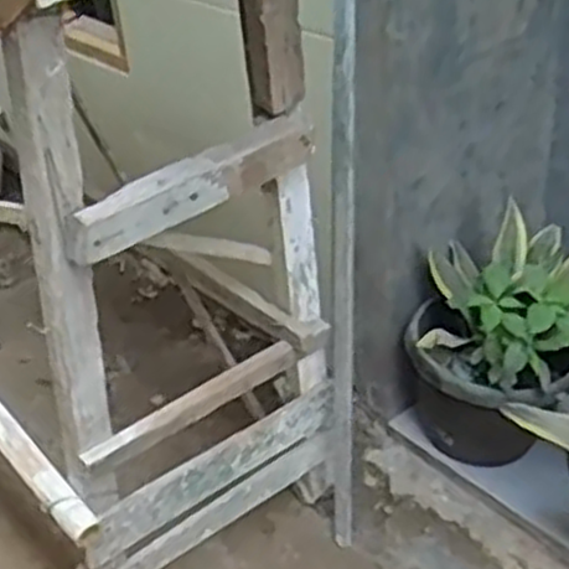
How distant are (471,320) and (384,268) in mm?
213

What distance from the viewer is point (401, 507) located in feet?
6.243

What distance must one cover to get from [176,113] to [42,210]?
1054 mm

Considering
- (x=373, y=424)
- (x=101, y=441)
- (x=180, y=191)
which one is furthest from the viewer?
(x=373, y=424)

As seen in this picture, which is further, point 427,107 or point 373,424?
point 373,424

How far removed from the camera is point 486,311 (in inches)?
65.69

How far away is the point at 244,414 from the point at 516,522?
581 millimetres

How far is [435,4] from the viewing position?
5.275ft

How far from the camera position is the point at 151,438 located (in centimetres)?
148.3

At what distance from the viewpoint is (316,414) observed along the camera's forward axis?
5.773 ft

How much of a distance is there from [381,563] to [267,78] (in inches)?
36.69

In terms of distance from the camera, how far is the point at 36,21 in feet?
3.595

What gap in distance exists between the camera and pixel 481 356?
1.702 meters

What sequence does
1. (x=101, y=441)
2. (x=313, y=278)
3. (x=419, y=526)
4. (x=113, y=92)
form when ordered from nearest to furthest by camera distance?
(x=101, y=441) < (x=313, y=278) < (x=419, y=526) < (x=113, y=92)

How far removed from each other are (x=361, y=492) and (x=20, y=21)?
1179mm

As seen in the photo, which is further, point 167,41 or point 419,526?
point 167,41

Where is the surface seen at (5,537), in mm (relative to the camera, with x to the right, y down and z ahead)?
(-575, 523, 1903)

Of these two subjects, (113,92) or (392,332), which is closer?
(392,332)

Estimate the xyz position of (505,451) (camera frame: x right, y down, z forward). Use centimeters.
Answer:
(40.2, 30.8, 179.7)

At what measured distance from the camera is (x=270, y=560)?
181.5 centimetres

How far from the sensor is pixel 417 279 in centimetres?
187.8

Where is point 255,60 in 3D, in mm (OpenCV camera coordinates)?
(-43, -329, 1390)

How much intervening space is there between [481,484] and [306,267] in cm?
59.0
